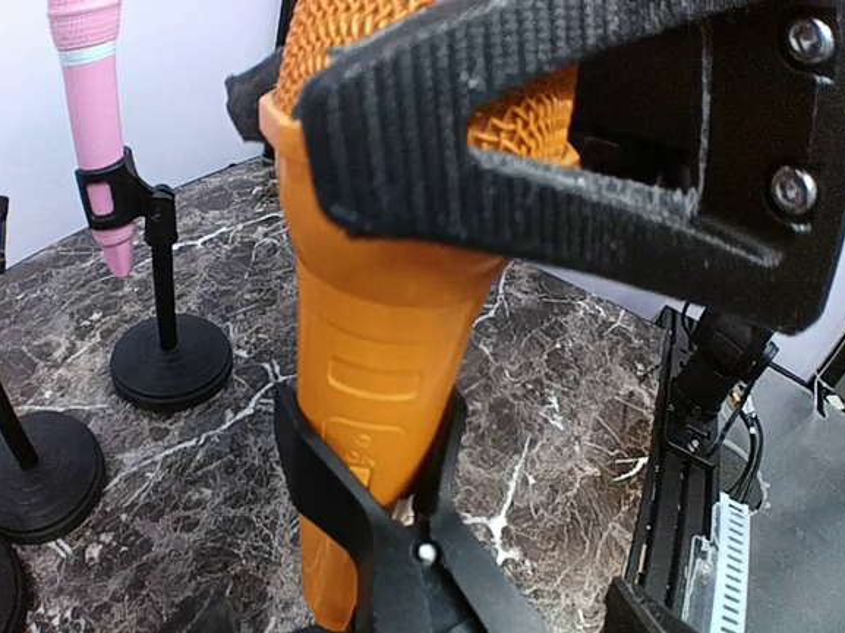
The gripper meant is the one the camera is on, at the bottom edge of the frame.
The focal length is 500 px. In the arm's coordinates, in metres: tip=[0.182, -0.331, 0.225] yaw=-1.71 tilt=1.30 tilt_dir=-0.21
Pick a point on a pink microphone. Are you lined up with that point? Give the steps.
Pink microphone: at (84, 25)
Going straight down, the gripper lands at: (419, 620)
Error right in the image ≈ -0.196 m
Error up in the image ≈ 0.225 m
Image right, in the arm's axes = (cos(yaw), sin(yaw)) = (cos(-1.71), sin(-1.71)) = (-0.139, -0.990)
Image up, in the arm's axes = (-sin(yaw), cos(yaw)) = (0.990, -0.139)
Move = error right * image right + error up * image up = -0.196 * (-0.139, -0.990) + 0.225 * (0.990, -0.139) = (0.250, 0.163) m
Goal = tip + move = (0.182, -0.331) + (0.250, 0.163) = (0.432, -0.168) m
Distance to move = sqrt(0.250^2 + 0.163^2) = 0.298 m
Lined up (within 0.02 m)? 0.298 >= 0.02, so no
